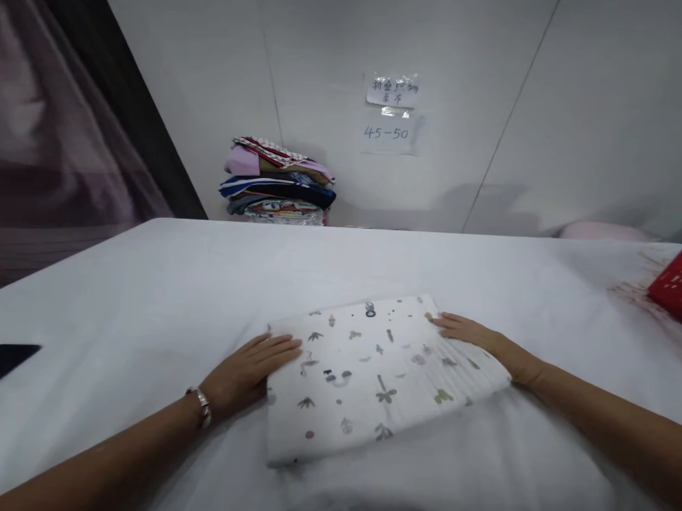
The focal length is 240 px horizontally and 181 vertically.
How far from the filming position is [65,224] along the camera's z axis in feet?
4.008

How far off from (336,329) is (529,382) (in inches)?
11.59

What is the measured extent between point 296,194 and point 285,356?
1.109 m

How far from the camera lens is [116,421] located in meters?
0.322

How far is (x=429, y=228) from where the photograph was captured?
149.3 cm

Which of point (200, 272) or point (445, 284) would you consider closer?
point (445, 284)

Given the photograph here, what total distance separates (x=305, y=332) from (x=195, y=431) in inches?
7.59

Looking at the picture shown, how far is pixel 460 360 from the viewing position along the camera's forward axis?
31.7cm

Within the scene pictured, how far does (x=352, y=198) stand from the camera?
1327 mm

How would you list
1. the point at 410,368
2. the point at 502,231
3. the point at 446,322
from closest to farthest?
the point at 410,368
the point at 446,322
the point at 502,231

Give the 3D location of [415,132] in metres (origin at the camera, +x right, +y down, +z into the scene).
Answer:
(0.343, -0.747, 1.071)

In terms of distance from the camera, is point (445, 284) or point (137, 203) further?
point (137, 203)

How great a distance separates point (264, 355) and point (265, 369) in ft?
0.076

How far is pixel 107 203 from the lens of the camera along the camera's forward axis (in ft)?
4.281

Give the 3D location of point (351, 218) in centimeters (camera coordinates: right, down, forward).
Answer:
(6.6, -29.5, 142.4)

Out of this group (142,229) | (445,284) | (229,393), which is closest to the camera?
(229,393)

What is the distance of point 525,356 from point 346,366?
0.263m

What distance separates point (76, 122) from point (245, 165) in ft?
2.921

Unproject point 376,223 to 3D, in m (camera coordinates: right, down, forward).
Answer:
(0.226, -0.265, 1.464)

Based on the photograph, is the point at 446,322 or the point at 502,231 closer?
the point at 446,322

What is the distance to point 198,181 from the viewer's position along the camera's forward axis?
1.244 m

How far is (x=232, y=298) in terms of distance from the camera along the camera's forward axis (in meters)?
0.521

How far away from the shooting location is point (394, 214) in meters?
1.430
